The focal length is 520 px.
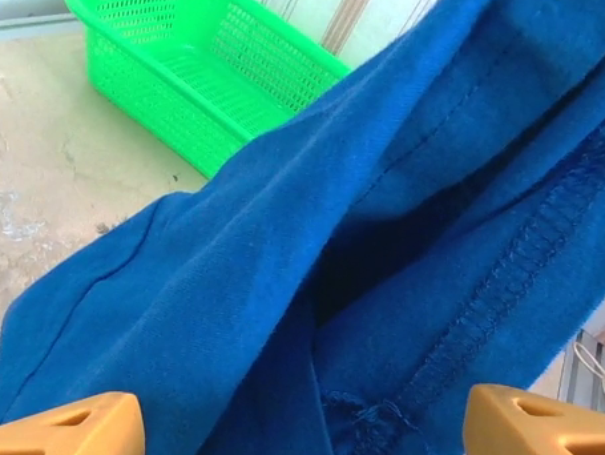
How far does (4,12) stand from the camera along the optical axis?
648mm

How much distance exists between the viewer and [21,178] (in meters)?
0.440

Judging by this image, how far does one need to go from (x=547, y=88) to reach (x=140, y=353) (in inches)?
3.51

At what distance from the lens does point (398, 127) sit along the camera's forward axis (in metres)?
0.095

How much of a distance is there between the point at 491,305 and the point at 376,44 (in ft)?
2.059

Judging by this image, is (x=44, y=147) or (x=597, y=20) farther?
(x=44, y=147)

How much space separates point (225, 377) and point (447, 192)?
5.6cm

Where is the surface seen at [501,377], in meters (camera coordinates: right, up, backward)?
(0.037, -0.027, -0.096)

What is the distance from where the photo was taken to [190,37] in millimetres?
697

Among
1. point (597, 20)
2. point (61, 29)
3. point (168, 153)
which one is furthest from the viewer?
point (61, 29)

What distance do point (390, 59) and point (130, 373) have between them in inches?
3.02

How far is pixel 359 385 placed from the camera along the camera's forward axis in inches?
4.15

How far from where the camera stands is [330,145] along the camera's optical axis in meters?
0.096

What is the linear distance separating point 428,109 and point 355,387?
0.057 meters

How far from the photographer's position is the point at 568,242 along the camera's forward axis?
9.0 centimetres

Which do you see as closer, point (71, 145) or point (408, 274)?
point (408, 274)

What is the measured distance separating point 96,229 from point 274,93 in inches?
13.73

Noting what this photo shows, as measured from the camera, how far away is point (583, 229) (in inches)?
3.52

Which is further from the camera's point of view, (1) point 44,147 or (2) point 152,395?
(1) point 44,147

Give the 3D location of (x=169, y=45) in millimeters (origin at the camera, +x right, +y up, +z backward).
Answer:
(-176, 239, -676)

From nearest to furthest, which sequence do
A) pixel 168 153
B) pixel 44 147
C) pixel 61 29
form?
pixel 44 147 < pixel 168 153 < pixel 61 29

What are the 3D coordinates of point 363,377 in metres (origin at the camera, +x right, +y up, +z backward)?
(0.012, -0.030, -0.105)

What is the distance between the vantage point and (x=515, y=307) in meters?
0.094
